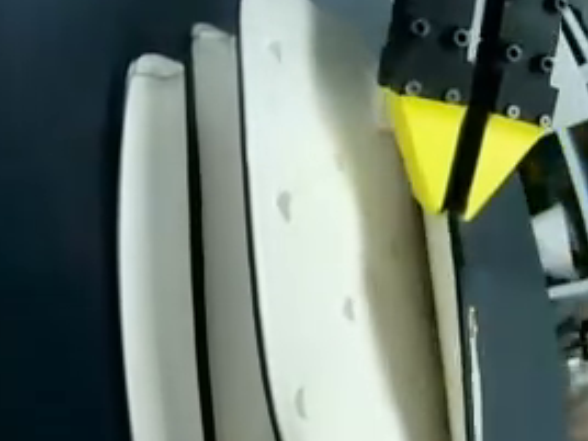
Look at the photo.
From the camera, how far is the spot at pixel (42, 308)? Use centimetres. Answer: 11.9 cm
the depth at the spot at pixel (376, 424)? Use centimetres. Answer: 12.9 cm
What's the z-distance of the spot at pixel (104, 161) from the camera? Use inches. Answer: 6.0 in
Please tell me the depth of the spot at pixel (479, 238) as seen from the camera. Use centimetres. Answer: 40.2 cm
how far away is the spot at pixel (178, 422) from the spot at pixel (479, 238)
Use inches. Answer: 13.5 in
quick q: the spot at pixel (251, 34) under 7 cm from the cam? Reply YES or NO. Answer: NO
